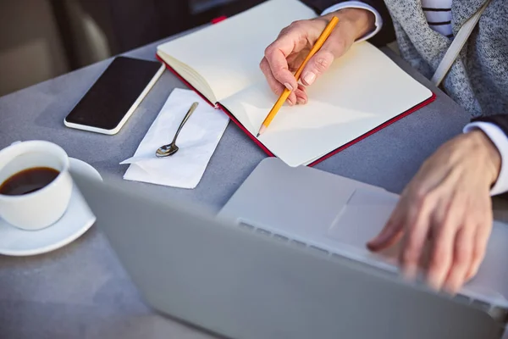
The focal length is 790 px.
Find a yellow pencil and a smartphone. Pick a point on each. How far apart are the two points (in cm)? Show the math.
Yellow pencil: pixel (298, 74), depth ≈ 75.4 cm
Smartphone: pixel (114, 96), depth ≈ 77.4 cm
Offset across the image ≈ 18.1 cm
Depth offset = 77.4 − 75.4 = 2.0 cm
Distance = √(offset across the image² + depth offset²) = √(18.1² + 2.0²) = 18.2 cm
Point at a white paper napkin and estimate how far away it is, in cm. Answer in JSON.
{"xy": [186, 141], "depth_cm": 73.0}
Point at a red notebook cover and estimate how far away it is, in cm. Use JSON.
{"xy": [321, 158], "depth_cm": 70.2}
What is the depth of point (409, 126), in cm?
73.1
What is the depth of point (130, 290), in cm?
62.7
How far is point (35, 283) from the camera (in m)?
0.637
